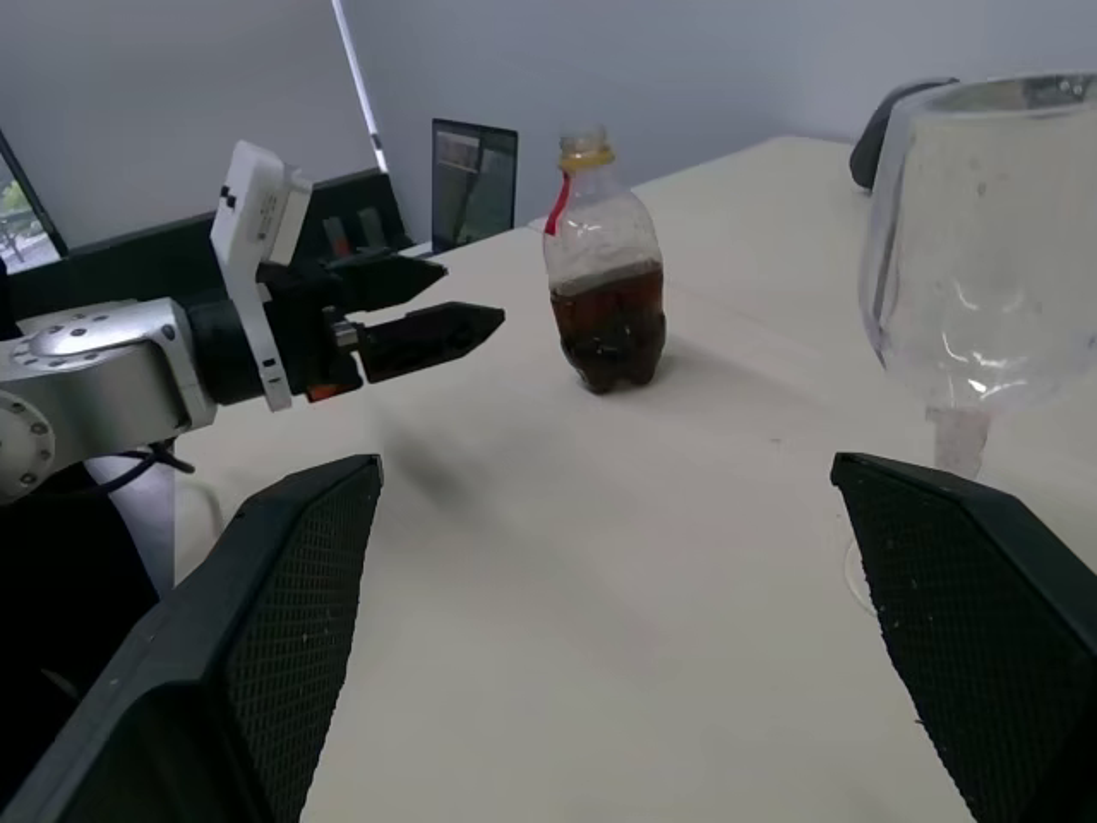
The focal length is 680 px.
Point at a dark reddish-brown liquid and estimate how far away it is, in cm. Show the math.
Location: (611, 324)
Opposite edges: (561, 343), (664, 319)
Size in the image = √((664 − 561)² + (343 − 319)²) = 106 px
Physical size ≈ 6.5 cm
Distance from the camera = focal length × physical size / size in the image = 680 × 6.5 / 106 = 41.7 cm
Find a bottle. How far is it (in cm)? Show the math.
Location: (604, 258)
Opposite edges: (584, 133), (621, 379)
Size in the image = √((621 − 584)² + (379 − 133)²) = 249 px
Physical size ≈ 14.5 cm
Distance from the camera = focal length × physical size / size in the image = 680 × 14.5 / 249 = 39.6 cm
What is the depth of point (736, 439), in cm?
36.4
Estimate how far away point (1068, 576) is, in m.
0.063
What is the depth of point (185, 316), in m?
0.311
